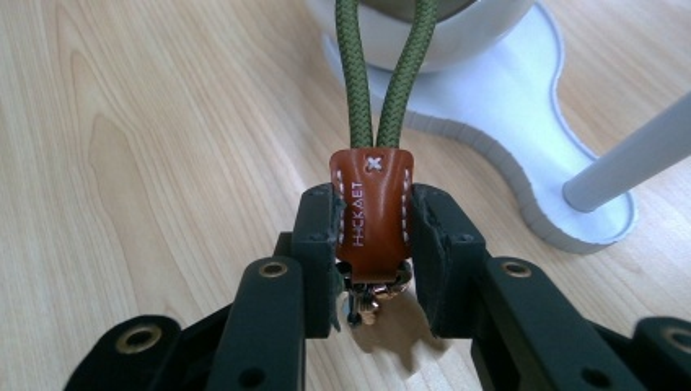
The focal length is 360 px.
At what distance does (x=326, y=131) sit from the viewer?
0.217m

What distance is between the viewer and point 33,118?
20.7cm

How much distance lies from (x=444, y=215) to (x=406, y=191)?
0.063ft

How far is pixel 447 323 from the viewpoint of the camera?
0.262ft

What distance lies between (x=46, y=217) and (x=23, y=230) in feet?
0.036

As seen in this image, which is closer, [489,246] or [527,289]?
[527,289]

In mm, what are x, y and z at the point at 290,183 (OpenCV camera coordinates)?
(-30, -7, 200)

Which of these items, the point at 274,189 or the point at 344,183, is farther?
the point at 274,189

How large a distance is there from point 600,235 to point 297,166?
16.6 centimetres

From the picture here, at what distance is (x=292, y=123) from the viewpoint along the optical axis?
0.716 ft

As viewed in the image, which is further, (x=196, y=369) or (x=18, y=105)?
(x=18, y=105)

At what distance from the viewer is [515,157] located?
0.201 m

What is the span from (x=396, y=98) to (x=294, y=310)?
72mm

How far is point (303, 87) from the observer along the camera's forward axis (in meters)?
0.231

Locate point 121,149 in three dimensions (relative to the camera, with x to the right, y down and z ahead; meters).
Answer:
(-0.128, -0.026, 0.202)

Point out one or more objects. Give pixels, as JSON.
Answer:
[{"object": "doubled green cord", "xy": [400, 95]}]

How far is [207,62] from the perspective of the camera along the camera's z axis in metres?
0.235

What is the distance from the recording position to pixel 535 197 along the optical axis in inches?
7.54
